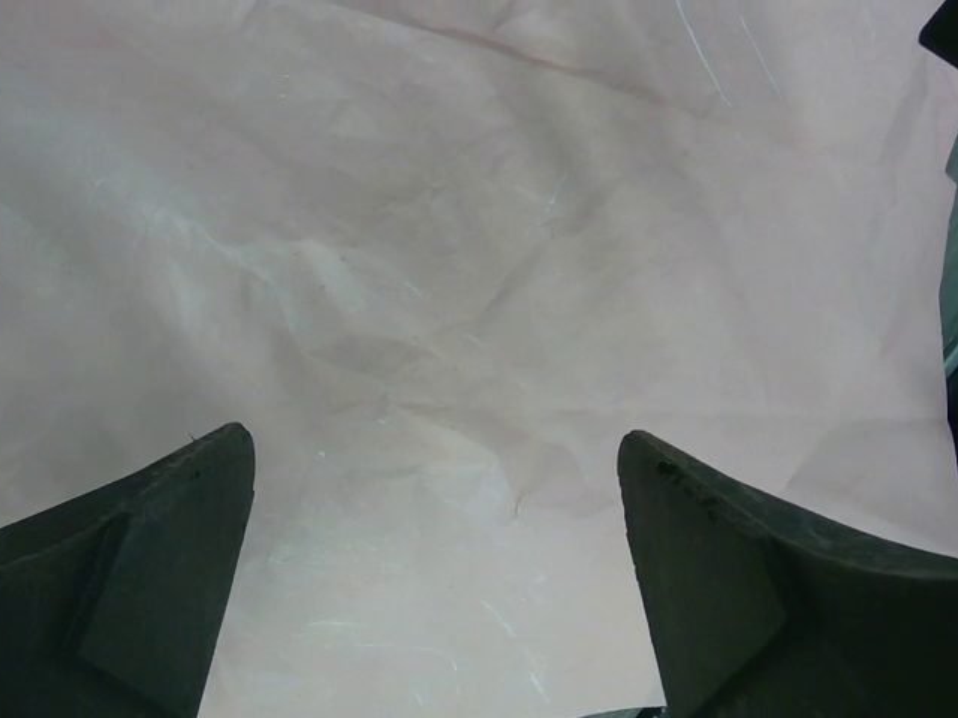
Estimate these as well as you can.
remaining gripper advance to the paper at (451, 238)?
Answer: I'd say 11.1 centimetres.
